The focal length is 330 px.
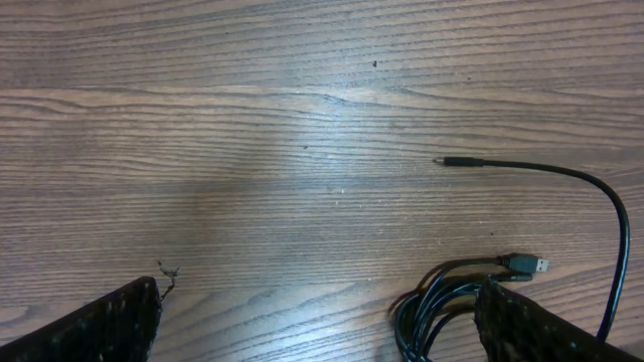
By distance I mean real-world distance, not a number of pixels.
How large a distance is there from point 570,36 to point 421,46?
139 mm

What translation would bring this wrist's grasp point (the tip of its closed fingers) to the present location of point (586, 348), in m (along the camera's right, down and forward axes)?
(0.049, -0.003, -0.036)

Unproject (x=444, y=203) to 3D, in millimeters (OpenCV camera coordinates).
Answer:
(105, 19, 283)

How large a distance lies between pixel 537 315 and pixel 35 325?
330 millimetres

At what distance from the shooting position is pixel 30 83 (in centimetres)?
23.4

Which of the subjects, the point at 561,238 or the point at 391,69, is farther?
the point at 561,238

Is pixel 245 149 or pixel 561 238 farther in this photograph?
pixel 561 238

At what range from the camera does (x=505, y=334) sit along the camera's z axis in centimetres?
8.2

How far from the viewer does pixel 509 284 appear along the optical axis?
299 mm

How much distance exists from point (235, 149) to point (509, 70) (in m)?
0.241

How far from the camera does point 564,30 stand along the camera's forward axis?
284mm

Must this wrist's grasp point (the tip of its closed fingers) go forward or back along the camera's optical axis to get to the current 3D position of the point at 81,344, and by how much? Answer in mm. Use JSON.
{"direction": "back", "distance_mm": 30}

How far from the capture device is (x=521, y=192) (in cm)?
29.2

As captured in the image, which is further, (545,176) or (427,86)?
(545,176)

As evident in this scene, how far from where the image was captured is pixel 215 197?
257 mm

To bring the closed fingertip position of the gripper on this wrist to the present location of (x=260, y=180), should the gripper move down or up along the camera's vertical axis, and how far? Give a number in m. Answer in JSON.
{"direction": "up", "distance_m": 0.034}

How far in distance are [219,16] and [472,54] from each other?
8.16 inches

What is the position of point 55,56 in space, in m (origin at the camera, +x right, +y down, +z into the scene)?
(-0.193, -0.090, 0.234)

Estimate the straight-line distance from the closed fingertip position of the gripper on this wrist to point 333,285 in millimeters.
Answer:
190

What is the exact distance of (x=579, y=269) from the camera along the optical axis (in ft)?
1.007

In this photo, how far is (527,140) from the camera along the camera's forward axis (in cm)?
28.8

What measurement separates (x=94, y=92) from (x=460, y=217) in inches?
12.18

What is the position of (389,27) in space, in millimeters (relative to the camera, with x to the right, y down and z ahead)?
(54, -125, 264)

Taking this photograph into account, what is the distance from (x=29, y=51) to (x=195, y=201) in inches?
6.15

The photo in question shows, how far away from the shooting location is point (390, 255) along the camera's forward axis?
281mm
